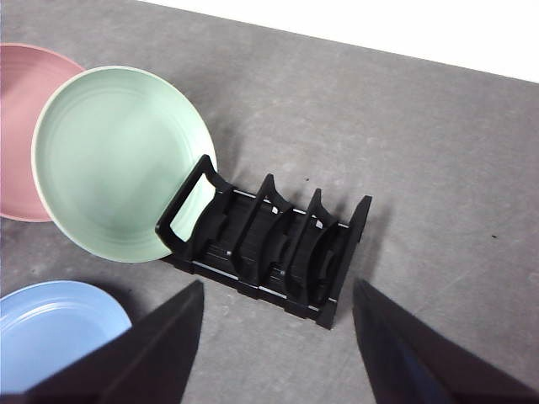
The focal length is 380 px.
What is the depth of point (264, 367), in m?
0.369
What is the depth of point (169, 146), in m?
0.447
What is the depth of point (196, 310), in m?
0.112
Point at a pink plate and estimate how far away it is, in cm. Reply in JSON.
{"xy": [34, 71], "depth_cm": 44.8}
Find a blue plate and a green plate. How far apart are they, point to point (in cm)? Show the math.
Blue plate: pixel (55, 321), depth ≈ 39.7 cm
Green plate: pixel (120, 138), depth ≈ 40.7 cm
Difference across the image ≈ 20.3 cm
Depth difference = 40.7 − 39.7 = 1.0 cm
Distance = √(difference across the image² + depth difference²) = √(20.3² + 1.0²) = 20.3 cm
